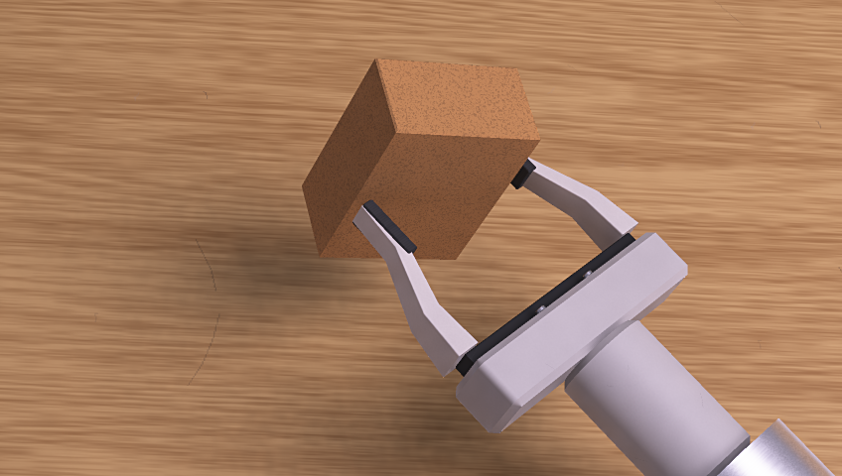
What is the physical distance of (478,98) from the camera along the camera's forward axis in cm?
83.6

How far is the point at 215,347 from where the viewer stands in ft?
3.081

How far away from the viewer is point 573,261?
3.219ft

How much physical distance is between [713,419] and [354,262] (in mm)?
226

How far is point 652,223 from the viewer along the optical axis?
0.997 m

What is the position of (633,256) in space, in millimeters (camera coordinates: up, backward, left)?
(-8, -865, -93)

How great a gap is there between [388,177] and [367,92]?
3.7cm

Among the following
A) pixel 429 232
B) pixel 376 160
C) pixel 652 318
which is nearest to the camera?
pixel 376 160

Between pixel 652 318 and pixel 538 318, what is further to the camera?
pixel 652 318

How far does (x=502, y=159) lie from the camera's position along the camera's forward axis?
843 mm

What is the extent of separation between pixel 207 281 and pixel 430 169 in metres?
0.171

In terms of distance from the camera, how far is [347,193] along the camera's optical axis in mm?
849

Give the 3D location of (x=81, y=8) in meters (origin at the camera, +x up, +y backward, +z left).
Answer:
(0.121, -1.044, 0.179)

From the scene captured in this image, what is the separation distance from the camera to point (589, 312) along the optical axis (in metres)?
0.835

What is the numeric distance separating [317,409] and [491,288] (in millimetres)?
109

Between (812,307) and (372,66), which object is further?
(812,307)

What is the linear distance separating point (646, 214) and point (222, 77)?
0.230 m

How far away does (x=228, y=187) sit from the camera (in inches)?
38.95

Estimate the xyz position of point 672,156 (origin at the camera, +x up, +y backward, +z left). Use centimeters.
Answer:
(4.2, -102.1, -13.0)

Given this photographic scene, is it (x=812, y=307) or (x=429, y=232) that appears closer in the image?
(x=429, y=232)

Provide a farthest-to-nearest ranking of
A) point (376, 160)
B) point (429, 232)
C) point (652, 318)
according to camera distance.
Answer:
point (652, 318) > point (429, 232) > point (376, 160)

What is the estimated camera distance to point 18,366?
0.926 m

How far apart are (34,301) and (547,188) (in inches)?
10.00
